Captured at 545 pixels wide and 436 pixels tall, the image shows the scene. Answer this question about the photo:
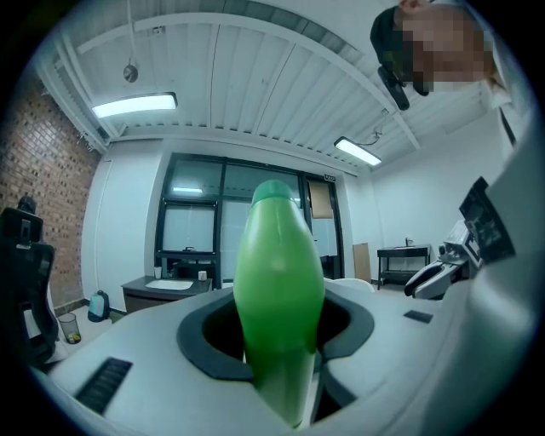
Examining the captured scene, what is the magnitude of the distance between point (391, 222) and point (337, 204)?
4.241 ft

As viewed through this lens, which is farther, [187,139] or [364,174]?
[364,174]

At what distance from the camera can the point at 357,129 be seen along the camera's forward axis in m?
1.74

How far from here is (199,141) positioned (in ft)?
5.49

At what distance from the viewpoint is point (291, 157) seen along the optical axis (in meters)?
2.23

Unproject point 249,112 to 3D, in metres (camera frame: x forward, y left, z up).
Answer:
(1.524, 0.350, 1.457)

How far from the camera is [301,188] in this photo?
8.621ft

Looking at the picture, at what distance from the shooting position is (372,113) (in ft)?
4.43

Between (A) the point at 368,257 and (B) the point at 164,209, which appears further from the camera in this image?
(A) the point at 368,257

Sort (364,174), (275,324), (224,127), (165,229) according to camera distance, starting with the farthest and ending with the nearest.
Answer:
(364,174)
(224,127)
(165,229)
(275,324)

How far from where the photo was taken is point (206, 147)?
1818 mm

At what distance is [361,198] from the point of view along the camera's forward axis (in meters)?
2.79

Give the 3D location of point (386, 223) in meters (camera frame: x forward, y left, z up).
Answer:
(2.342, -2.513, -0.181)

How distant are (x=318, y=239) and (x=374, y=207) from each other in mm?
1551

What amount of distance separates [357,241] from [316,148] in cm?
211.0

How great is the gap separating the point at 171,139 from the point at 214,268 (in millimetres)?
2091

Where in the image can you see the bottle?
(278, 282)

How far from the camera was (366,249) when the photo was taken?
98.76 inches
